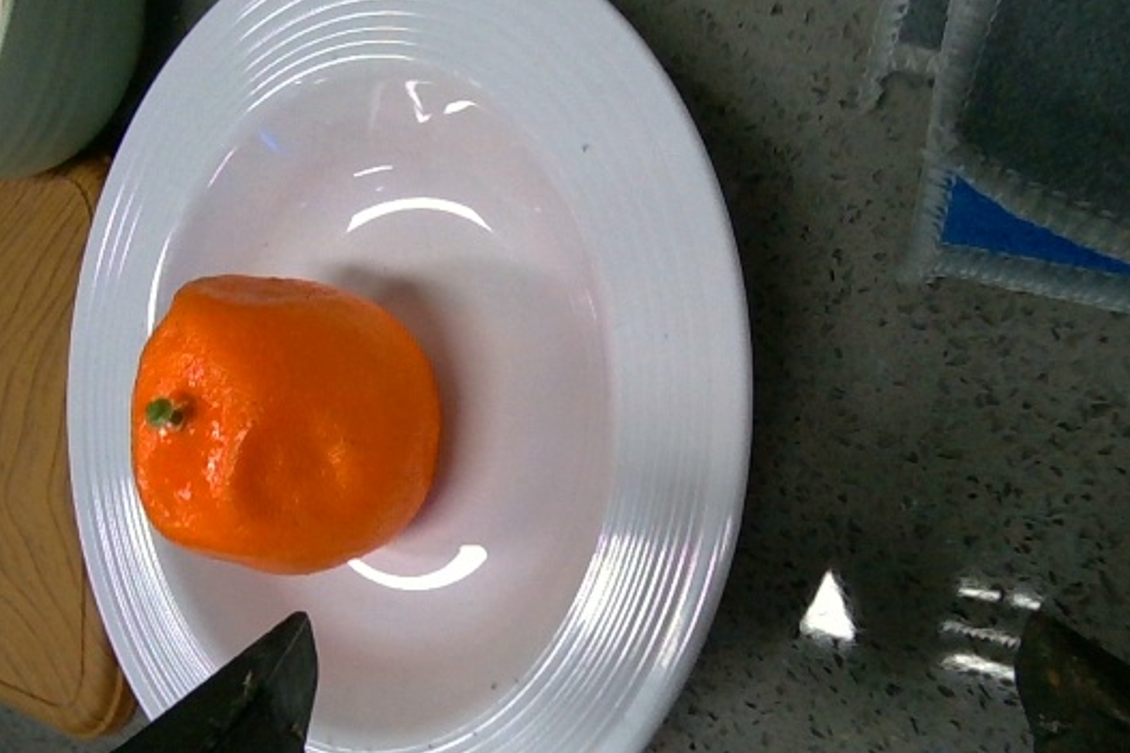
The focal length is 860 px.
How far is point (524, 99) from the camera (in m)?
0.17
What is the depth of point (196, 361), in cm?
17.7
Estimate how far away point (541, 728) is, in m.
0.17
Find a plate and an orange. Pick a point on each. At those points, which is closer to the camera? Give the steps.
Plate: pixel (412, 116), depth ≈ 20.0 cm
Orange: pixel (284, 417), depth ≈ 17.5 cm
Compare the depths: 17.5 < 20.0
Closer: orange
